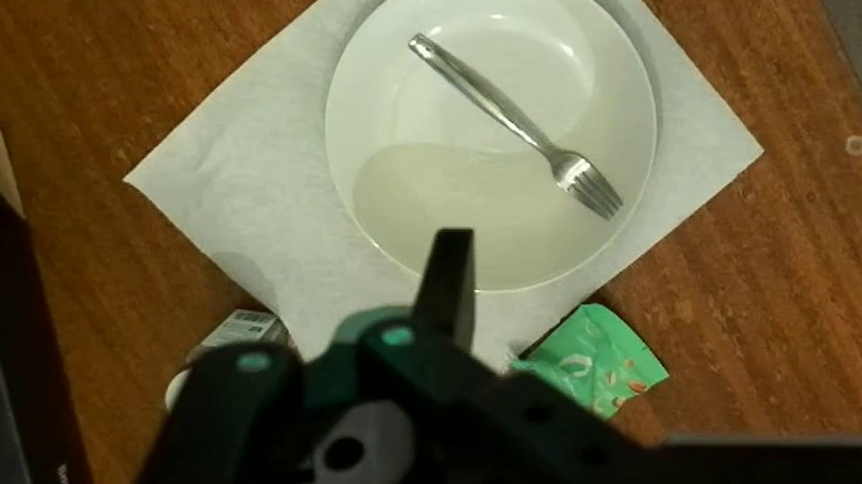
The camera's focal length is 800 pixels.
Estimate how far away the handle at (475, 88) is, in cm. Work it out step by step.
True size ≈ 11.8 cm
Opposite edges: (413, 38), (551, 148)
Size in pixels = √((551 − 413)² + (148 − 38)²) = 176 px
Distance = focal length × true size / size in pixels = 800 × 11.8 / 176 = 53.6 cm
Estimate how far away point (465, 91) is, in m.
0.535
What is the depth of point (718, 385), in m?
0.593
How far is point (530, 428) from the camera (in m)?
0.088
